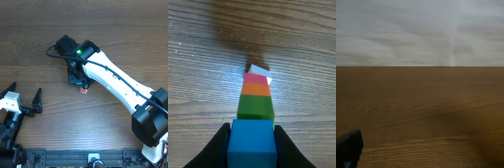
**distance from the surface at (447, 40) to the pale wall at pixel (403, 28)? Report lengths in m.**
0.179 m

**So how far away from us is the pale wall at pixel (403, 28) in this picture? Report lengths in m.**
0.568 m

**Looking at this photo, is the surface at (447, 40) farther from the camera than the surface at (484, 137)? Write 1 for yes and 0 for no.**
1

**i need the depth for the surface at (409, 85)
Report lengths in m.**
0.508 m

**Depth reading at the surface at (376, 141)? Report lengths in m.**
0.310 m

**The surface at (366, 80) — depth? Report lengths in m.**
0.519 m

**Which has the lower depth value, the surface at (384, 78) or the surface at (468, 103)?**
the surface at (468, 103)

